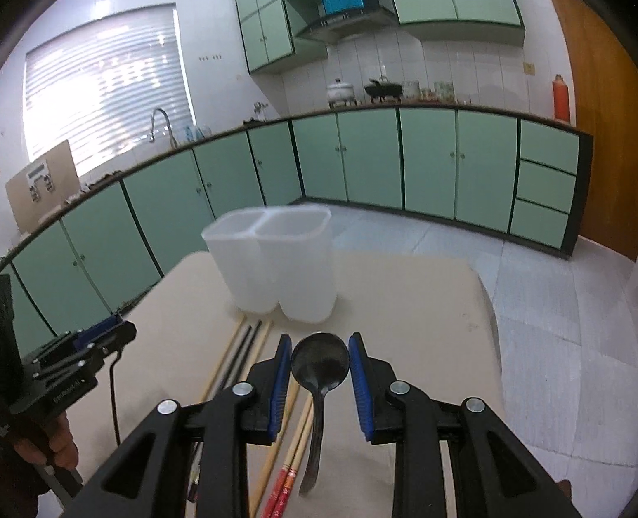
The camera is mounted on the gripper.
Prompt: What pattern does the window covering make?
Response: It has horizontal slats that form a striped pattern.

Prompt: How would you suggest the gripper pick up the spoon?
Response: Grip it gently by the handle.

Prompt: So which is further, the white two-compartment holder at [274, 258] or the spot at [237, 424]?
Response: My answer is the white two-compartment holder at [274, 258].

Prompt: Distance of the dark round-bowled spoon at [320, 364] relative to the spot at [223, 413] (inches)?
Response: 2.2 inches

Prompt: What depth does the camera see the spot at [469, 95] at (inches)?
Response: Estimated at 51.0 inches.

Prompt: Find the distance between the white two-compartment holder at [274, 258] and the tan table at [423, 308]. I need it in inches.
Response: approx 7.2 inches

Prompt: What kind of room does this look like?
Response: It looks like a kitchen with a curved run of cabinets along the walls.

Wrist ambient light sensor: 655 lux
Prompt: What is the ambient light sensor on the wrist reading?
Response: 655 lux

